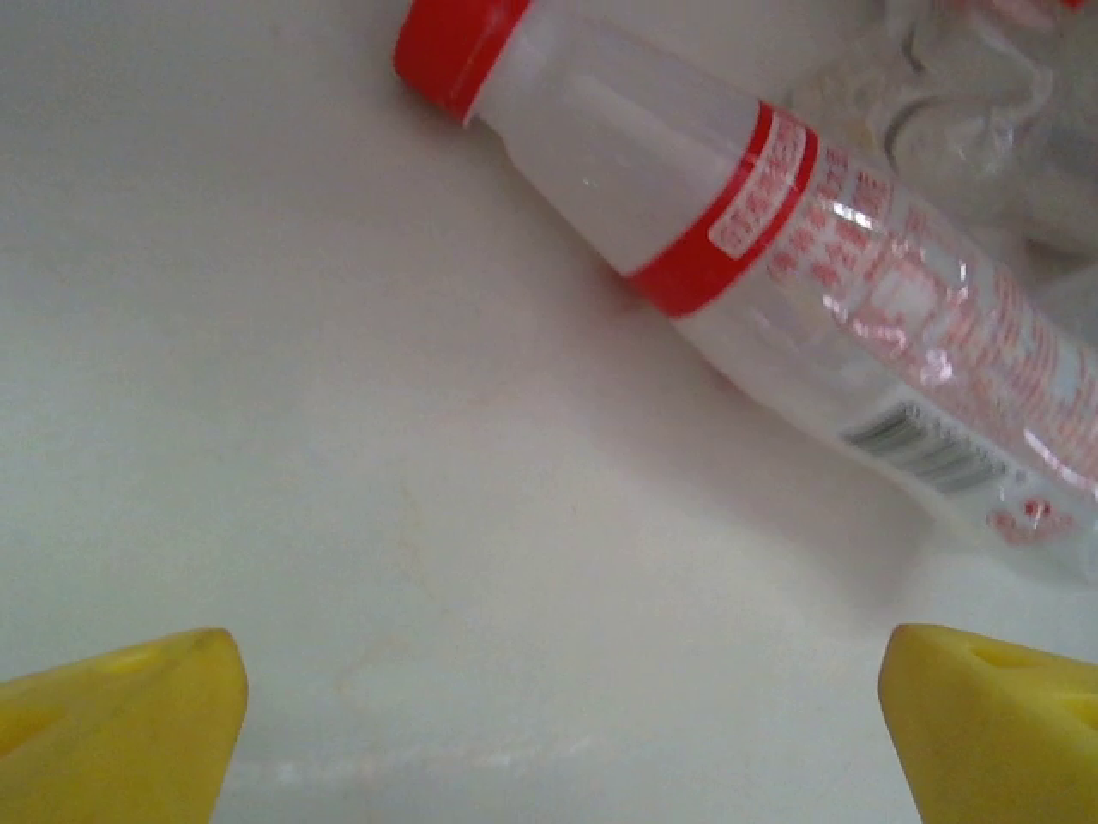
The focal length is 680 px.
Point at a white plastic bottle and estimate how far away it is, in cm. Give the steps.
Pixel: (814, 278)
Edge pixels: (705, 356), (854, 158)
Size in the image = √((854 − 705)² + (356 − 158)²) = 248 px
Actual size ≈ 4.7 cm
Distance from the camera = focal length × actual size ÷ size in the image = 680 × 4.7 ÷ 248 = 12.9 cm
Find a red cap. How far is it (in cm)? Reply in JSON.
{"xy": [452, 42], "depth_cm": 11.7}
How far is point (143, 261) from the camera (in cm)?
11.7
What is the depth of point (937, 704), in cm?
8.1
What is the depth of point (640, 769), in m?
0.17
